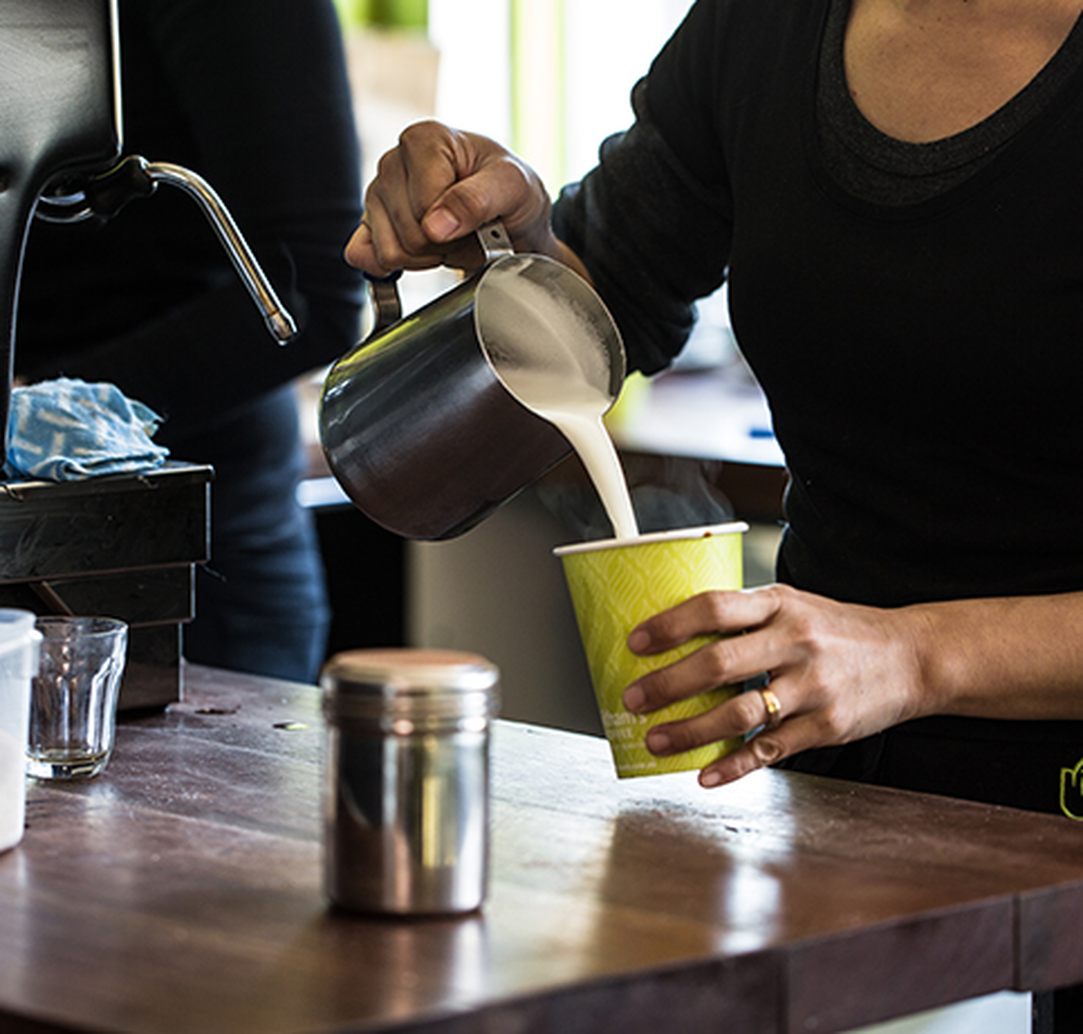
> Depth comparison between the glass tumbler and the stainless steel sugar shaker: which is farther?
the glass tumbler
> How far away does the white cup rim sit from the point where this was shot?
108.7 cm
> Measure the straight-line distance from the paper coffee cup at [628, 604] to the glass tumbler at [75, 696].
28.3 cm
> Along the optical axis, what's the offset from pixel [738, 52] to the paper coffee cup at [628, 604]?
-29.1 cm
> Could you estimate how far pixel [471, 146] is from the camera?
131.1 cm
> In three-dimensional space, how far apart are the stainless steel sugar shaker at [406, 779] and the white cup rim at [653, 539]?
18.9 cm
